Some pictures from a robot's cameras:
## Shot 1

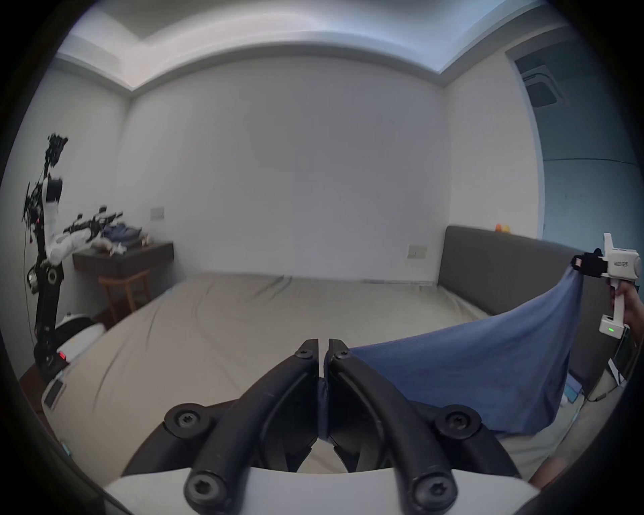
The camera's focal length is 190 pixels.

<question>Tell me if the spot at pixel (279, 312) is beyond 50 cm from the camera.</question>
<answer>yes</answer>
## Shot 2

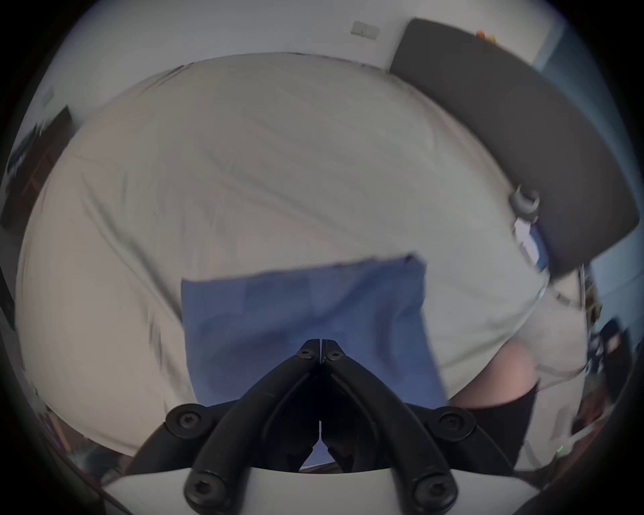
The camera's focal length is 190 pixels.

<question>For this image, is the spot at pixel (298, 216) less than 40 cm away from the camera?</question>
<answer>yes</answer>
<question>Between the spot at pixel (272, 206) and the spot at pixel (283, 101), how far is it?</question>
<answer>27.7 cm</answer>
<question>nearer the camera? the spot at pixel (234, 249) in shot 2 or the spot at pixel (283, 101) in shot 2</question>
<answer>the spot at pixel (234, 249) in shot 2</answer>
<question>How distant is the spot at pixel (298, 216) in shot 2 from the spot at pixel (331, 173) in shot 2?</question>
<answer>10.0 cm</answer>
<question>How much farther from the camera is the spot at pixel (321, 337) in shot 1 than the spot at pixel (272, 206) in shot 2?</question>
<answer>51.6 cm</answer>
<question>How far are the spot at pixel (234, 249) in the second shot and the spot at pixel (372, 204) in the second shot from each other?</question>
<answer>20.4 cm</answer>
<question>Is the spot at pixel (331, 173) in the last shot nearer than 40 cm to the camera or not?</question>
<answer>yes</answer>
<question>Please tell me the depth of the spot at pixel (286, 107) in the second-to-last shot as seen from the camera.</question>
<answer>109.8 cm</answer>
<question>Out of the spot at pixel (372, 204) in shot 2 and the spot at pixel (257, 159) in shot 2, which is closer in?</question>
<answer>the spot at pixel (257, 159) in shot 2</answer>
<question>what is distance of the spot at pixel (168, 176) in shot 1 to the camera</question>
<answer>112.8 cm</answer>
